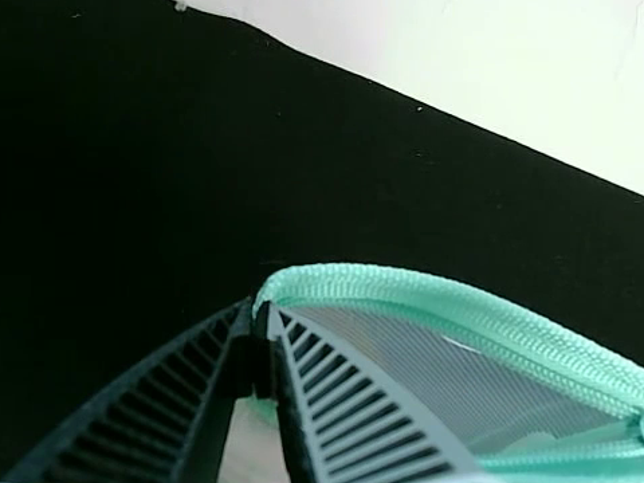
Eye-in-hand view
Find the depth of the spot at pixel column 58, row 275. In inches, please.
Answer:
about 8.4in
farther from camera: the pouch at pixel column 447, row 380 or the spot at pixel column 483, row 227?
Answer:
the spot at pixel column 483, row 227
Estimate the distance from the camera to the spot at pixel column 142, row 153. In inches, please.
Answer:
about 8.8in
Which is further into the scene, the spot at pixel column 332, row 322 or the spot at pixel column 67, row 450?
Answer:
the spot at pixel column 332, row 322
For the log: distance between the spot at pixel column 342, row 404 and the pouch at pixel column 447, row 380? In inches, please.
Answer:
about 3.3in
